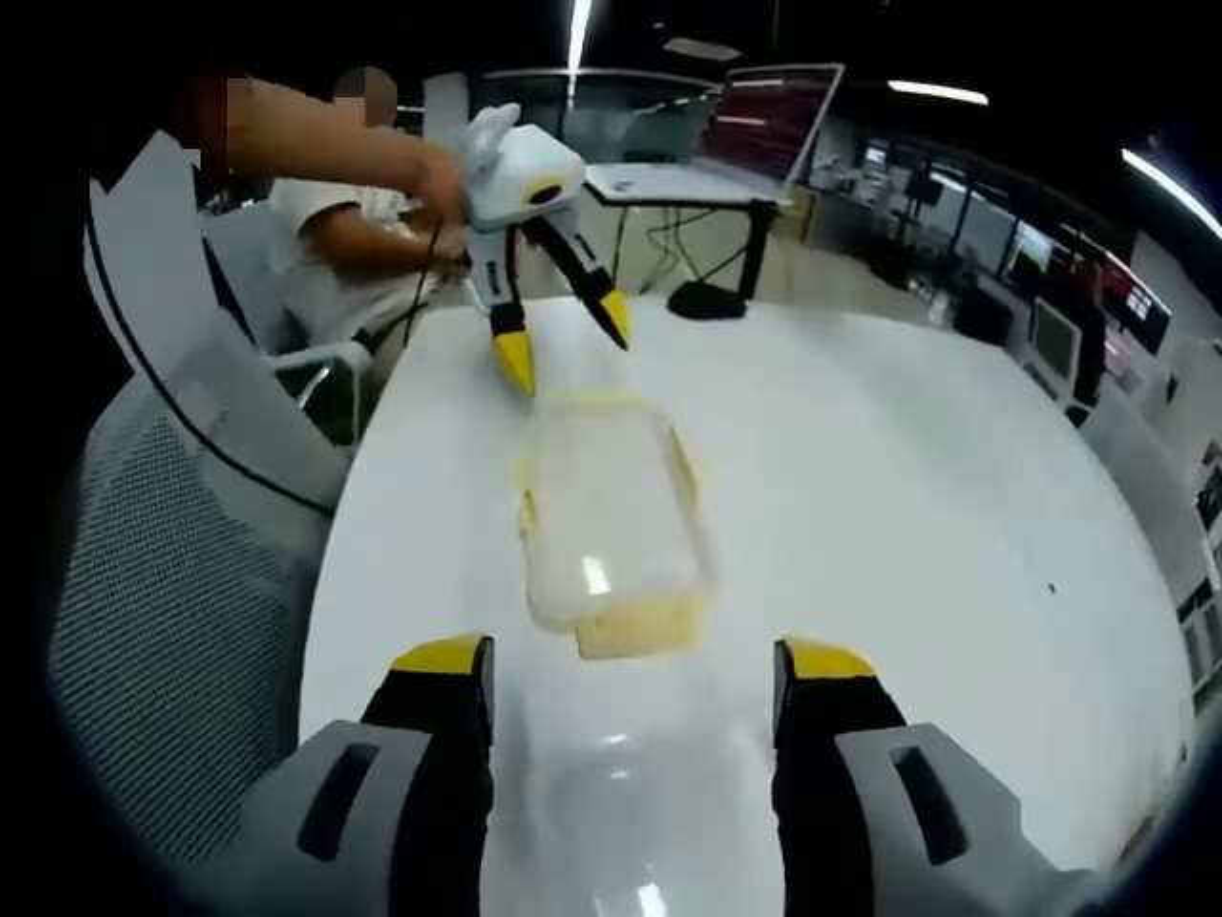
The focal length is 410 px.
- Tell me the distance from the viewpoint to the container seen at (602, 526).
- 242 millimeters.
- Across, is the container seen at (602, 526) bigger than 200 millimeters?
- Nope.
